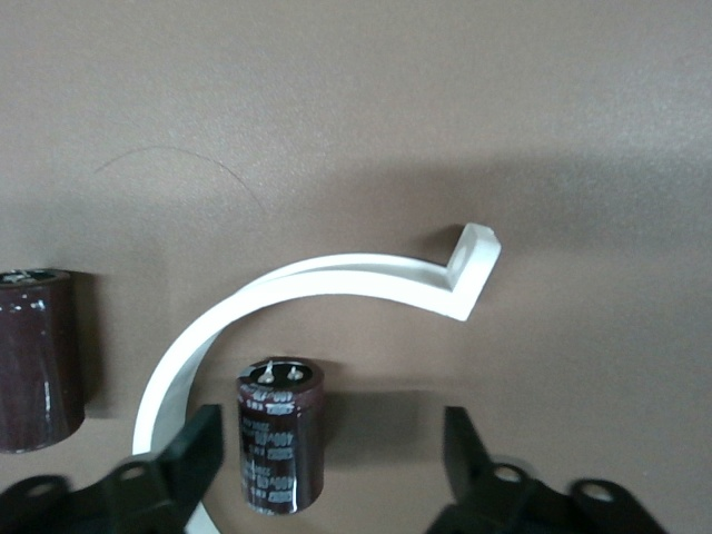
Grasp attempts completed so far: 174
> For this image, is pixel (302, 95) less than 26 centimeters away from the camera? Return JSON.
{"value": true}
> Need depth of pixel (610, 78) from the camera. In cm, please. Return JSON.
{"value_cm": 13.5}
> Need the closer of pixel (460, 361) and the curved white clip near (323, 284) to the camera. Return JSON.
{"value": "curved white clip near (323, 284)"}
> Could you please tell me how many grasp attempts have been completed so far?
So far, 174 grasp attempts have been completed.
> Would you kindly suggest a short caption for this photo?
Capacitors and a curved white part near a gripper
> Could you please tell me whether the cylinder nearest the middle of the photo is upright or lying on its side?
It is standing upright, with its two terminals facing up.
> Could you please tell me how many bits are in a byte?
Eight bits
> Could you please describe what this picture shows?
It shows two dark brown cylindrical capacitors and a curved white piece on a plain beige-grey surface, with black gripper fingers at the bottom edge.
